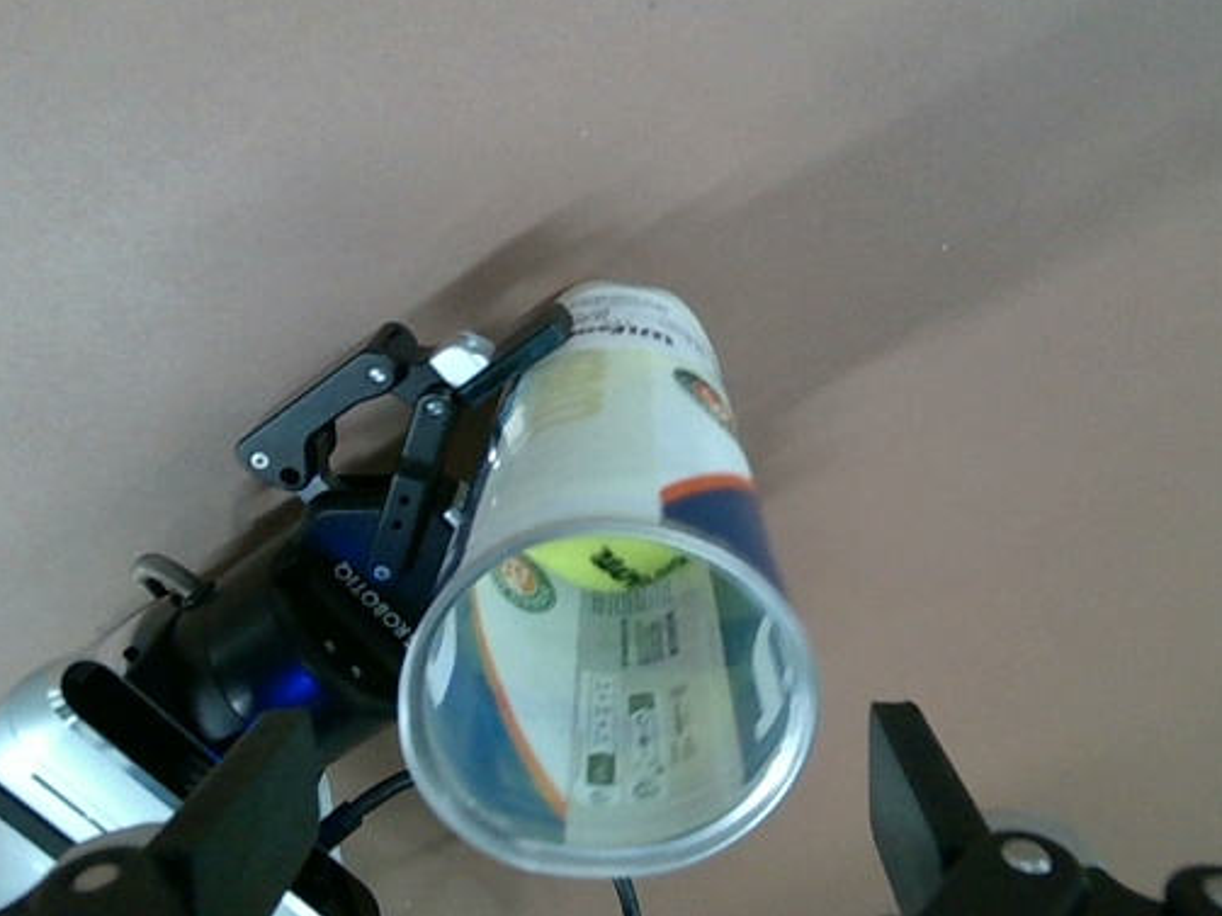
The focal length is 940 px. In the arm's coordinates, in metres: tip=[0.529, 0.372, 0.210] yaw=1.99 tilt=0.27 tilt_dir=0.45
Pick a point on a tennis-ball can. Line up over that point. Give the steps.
Tennis-ball can: pixel (611, 696)
Spot straight below the gripper: (616, 323)
Offset right in the picture ≈ 0.001 m
Offset up in the picture ≈ -0.035 m
Picture right, in the arm's axes = (cos(yaw), sin(yaw)) = (cos(1.99), sin(1.99)) = (-0.407, 0.913)
Picture up, in the arm's axes = (-sin(yaw), cos(yaw)) = (-0.913, -0.407)
Move = offset right × picture right + offset up × picture up = 0.001 × (-0.407, 0.913) + (-0.035) × (-0.913, -0.407) = (0.032, 0.015) m
New position = tip + move = (0.529, 0.372) + (0.032, 0.015) = (0.561, 0.387) m
Length of the move = √(0.032² + 0.015²) = 0.035 m
Lined up already (within 0.02 m)? 0.035 ≥ 0.02, so no
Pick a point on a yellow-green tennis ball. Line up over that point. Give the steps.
Yellow-green tennis ball: pixel (593, 562)
Spot straight below the gripper: (616, 323)
Offset right in the picture ≈ -0.005 m
Offset up in the picture ≈ -0.023 m
Picture right, in the arm's axes = (cos(yaw), sin(yaw)) = (cos(1.99), sin(1.99)) = (-0.407, 0.913)
Picture up, in the arm's axes = (-sin(yaw), cos(yaw)) = (-0.913, -0.407)
Move = offset right × picture right + offset up × picture up = -0.005 × (-0.407, 0.913) + (-0.023) × (-0.913, -0.407) = (0.023, 0.005) m
New position = tip + move = (0.529, 0.372) + (0.023, 0.005) = (0.552, 0.377) m
Length of the move = √(0.023² + 0.005²) = 0.024 m
Lined up already (within 0.02 m)? 0.024 ≥ 0.02, so no
